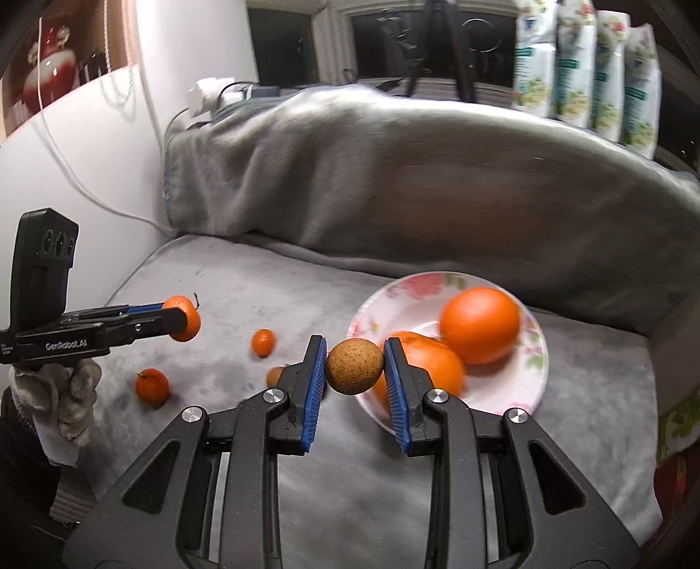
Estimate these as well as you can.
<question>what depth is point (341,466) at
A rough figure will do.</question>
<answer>Somewhere near 17 cm.</answer>
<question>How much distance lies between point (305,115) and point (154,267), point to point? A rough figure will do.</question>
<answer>The distance is about 38 cm.</answer>
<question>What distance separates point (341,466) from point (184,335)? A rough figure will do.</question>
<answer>Looks like 15 cm.</answer>
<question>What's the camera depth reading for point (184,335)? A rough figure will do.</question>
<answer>About 17 cm from the camera.</answer>
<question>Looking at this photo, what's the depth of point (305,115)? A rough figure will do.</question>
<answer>I'd estimate 24 cm.</answer>
